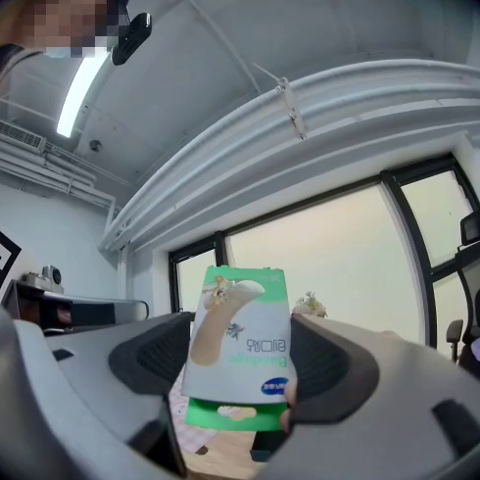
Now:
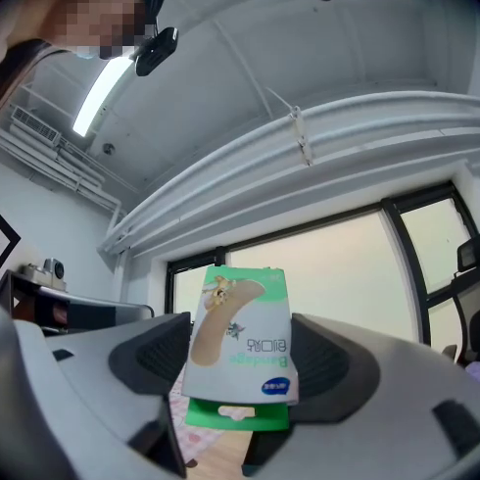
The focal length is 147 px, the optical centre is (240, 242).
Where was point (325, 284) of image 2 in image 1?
[327, 261]
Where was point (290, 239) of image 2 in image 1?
[289, 218]
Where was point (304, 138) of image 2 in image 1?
[294, 111]
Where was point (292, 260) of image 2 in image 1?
[292, 239]
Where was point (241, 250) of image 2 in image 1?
[240, 233]
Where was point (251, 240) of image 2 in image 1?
[249, 222]
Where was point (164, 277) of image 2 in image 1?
[166, 268]
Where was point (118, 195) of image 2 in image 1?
[111, 191]
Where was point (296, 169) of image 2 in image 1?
[289, 145]
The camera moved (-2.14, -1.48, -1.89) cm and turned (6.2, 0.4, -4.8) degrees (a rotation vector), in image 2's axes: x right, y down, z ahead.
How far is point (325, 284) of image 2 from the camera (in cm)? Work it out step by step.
Match in image 1: (327, 261)
Lens distortion: too large to triangulate
Depth by eye ≈ 109.0 cm
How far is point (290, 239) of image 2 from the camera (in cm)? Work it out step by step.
Match in image 1: (289, 218)
Lens distortion: small
With the camera's turn undone = (289, 218) rotated by (-6.2, -0.4, 4.8) degrees = (289, 238)
Parallax in x = 289 - 290 = -1 px, too small to triangulate
Depth by eye ≈ 137.1 cm
